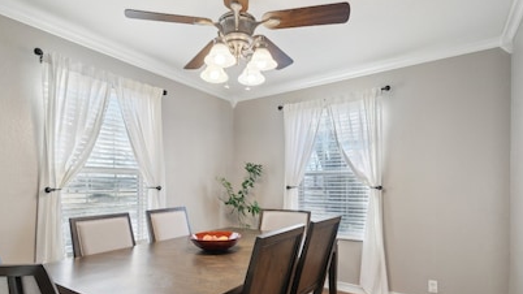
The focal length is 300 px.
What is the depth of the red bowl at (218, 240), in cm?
198.3
